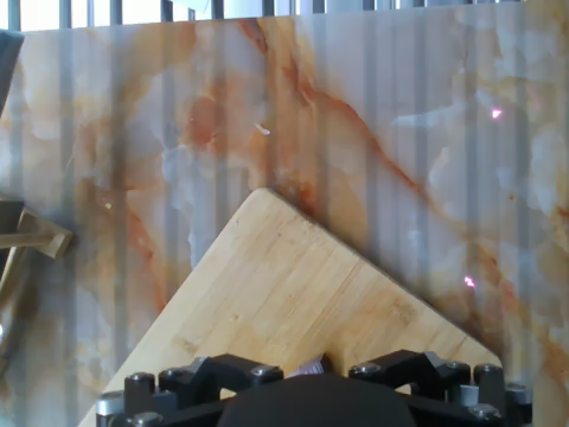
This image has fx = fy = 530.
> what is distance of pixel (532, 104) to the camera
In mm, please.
About 409 mm.
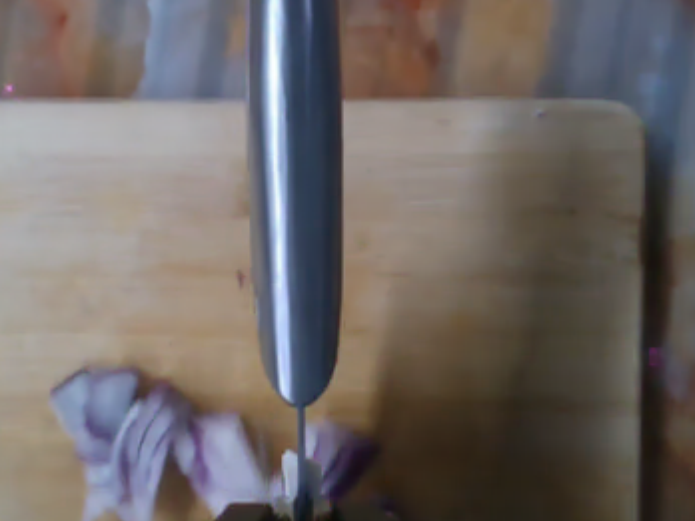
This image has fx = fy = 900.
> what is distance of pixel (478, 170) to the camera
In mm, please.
About 300 mm.
